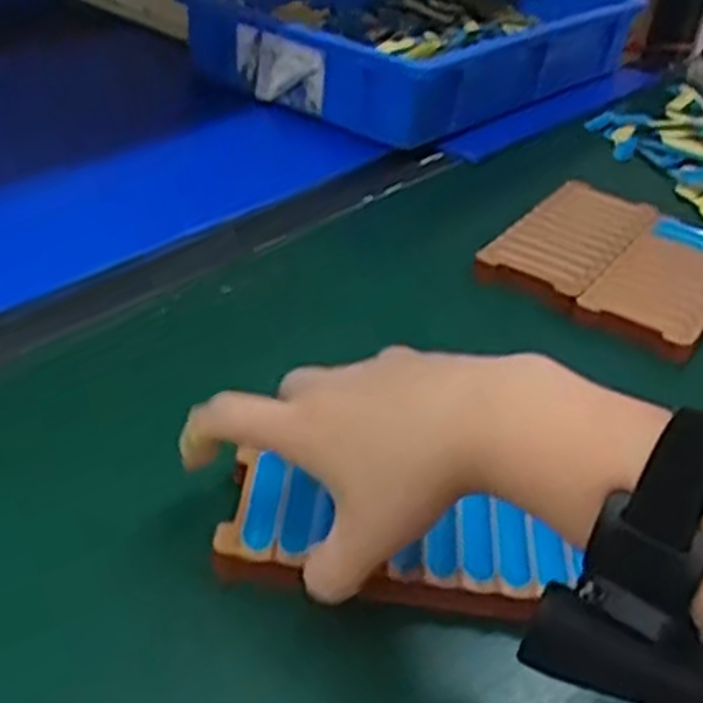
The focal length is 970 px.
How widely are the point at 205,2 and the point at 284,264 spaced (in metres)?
0.347

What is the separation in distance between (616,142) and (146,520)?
1.974ft

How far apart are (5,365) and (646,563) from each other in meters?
0.331

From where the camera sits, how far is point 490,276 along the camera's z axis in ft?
2.034

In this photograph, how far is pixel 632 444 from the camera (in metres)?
0.313

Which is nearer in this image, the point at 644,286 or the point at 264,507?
the point at 264,507

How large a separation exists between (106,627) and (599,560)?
0.212 meters

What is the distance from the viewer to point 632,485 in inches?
12.08

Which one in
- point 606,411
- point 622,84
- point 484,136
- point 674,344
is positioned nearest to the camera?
point 606,411

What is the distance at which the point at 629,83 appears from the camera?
0.967 meters

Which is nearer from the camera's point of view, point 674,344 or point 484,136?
point 674,344

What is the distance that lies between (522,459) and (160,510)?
0.600 feet

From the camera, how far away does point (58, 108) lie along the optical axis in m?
0.780

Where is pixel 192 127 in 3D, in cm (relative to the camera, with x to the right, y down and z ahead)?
(-13.1, -18.3, 78.6)

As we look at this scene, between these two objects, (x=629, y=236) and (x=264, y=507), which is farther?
(x=629, y=236)

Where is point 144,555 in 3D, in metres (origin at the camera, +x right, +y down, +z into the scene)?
(-0.091, 0.089, 0.422)

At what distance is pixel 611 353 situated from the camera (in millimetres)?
566

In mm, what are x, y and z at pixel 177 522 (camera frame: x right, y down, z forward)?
(-78, 76, 429)

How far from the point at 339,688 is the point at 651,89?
0.759m

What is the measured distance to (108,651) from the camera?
40.5cm

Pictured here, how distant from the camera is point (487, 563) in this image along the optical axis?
0.408 m

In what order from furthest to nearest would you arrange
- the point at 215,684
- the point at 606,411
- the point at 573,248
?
the point at 573,248
the point at 215,684
the point at 606,411

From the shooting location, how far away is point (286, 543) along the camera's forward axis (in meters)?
0.403
